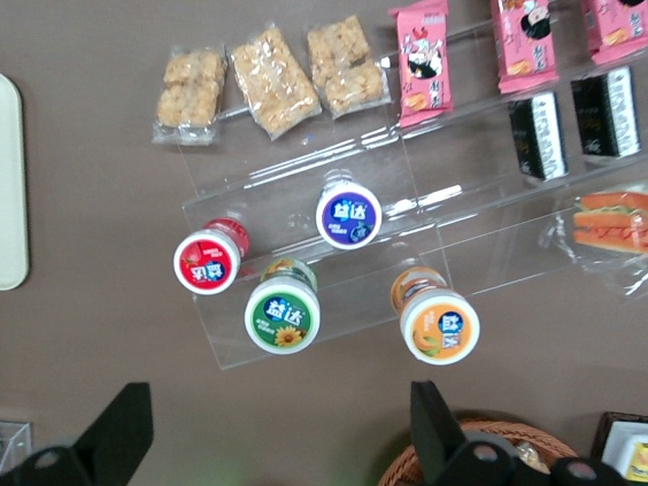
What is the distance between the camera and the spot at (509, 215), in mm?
Around 535 millimetres
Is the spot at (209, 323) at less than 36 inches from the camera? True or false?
True
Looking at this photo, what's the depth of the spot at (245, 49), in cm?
Around 47.3 centimetres
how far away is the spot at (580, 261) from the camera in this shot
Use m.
Around 0.391 metres
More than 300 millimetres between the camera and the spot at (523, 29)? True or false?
True
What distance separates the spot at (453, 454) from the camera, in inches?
Around 3.9 inches
